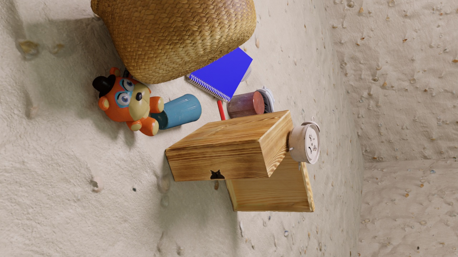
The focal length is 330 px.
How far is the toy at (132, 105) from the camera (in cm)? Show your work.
Edge pixels: (92, 83), (158, 123)
Real size ≈ 16.7 cm
Apparent size = √((158 - 92)² + (123 - 83)²) = 77 px
Depth = focal length × real size / apparent size = 330 × 16.7 / 77 = 71.6 cm
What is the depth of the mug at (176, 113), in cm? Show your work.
Edge pixels: (157, 122), (200, 103)
Real size ≈ 11.9 cm
Apparent size = √((200 - 157)² + (122 - 103)²) = 47 px
Depth = focal length × real size / apparent size = 330 × 11.9 / 47 = 83.6 cm
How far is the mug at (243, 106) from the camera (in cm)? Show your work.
Edge pixels: (227, 107), (264, 101)
Real size ≈ 13.3 cm
Apparent size = √((264 - 227)² + (107 - 101)²) = 37 px
Depth = focal length × real size / apparent size = 330 × 13.3 / 37 = 118.6 cm
